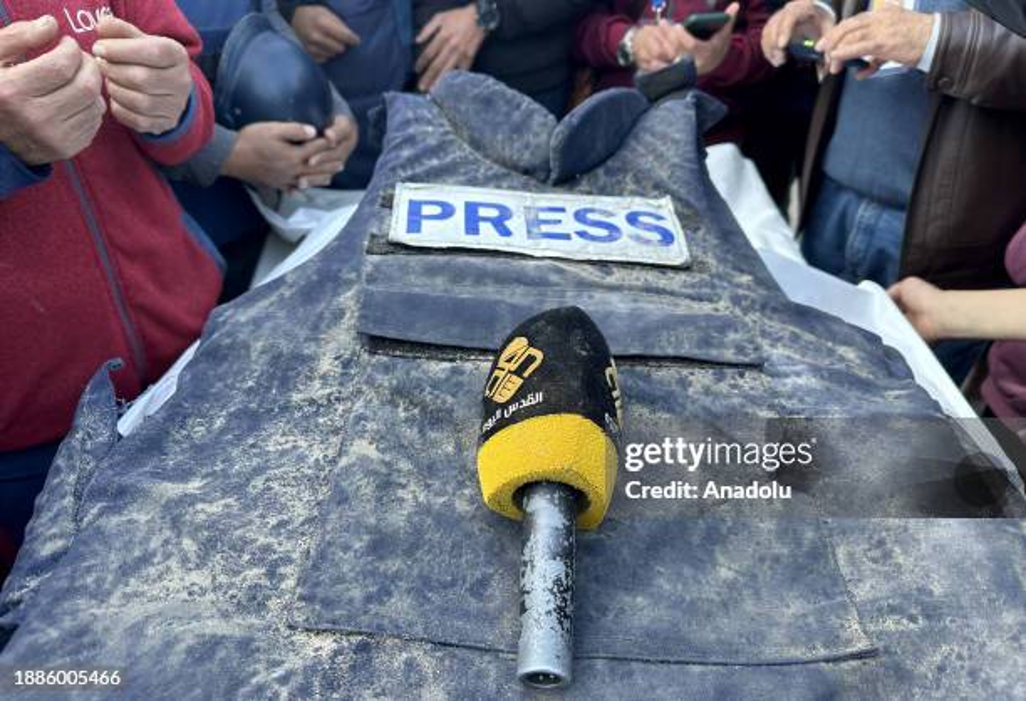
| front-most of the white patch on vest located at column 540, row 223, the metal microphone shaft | the metal microphone shaft |
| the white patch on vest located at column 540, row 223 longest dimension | 22.0 centimetres |
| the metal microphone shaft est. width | 2.9 centimetres |
